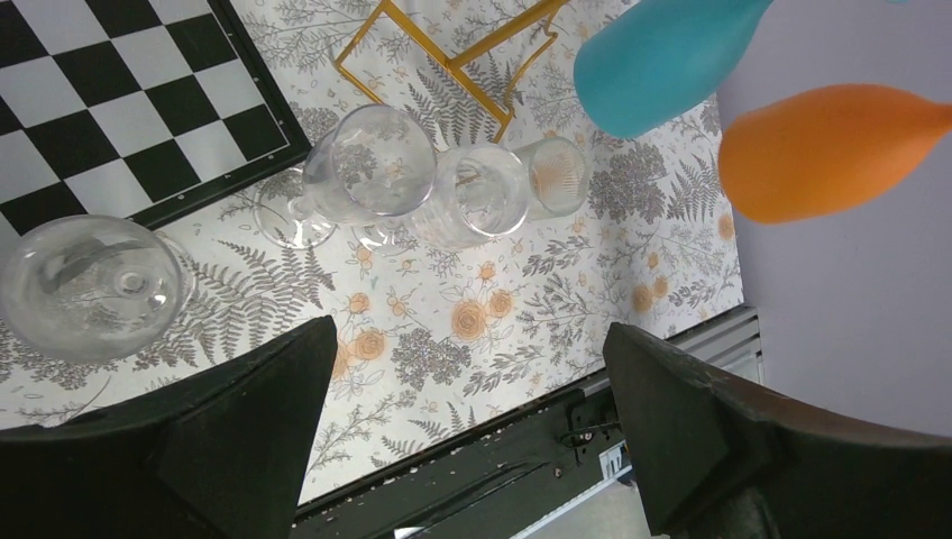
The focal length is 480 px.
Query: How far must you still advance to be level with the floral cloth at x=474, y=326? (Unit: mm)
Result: Around 198 mm.
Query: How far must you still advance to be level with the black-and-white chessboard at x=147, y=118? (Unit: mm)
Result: Around 218 mm.
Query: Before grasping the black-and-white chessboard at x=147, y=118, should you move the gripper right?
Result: No.
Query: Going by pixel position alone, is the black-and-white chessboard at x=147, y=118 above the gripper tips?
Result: Yes.
